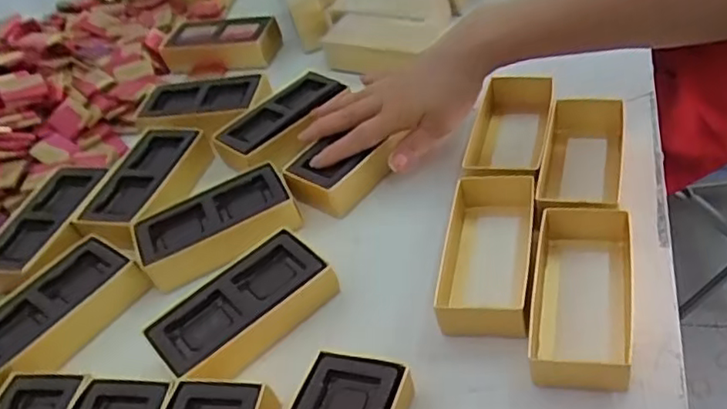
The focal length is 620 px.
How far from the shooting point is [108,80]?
2.189 feet

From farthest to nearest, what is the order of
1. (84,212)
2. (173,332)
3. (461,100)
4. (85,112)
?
(85,112) → (84,212) → (461,100) → (173,332)

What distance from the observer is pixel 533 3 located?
438 millimetres

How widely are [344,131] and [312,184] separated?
55mm

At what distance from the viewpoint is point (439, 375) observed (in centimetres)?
37.4

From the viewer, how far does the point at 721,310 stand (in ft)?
3.623

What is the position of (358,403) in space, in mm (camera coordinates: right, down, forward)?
(-2, 112, 347)

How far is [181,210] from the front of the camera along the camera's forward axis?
0.496m

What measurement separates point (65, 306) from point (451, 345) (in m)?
0.271

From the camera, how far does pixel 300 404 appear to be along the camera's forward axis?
35.1 centimetres

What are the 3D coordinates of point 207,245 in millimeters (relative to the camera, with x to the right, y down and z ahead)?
(-111, 30, 471)

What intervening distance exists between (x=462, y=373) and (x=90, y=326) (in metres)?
0.264

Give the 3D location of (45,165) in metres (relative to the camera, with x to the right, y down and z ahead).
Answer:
(-0.286, -0.035, 0.615)

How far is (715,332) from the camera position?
1.084m

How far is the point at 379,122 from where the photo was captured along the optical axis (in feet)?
1.607

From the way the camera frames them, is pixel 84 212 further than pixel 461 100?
Yes

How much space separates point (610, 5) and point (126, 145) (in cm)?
45.2

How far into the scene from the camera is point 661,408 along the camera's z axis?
322mm

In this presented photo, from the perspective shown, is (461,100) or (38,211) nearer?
(461,100)

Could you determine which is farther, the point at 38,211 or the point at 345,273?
the point at 38,211

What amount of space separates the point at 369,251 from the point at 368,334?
0.063 m

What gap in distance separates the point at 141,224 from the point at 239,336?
142 mm

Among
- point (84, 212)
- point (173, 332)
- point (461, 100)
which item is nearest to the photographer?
point (173, 332)
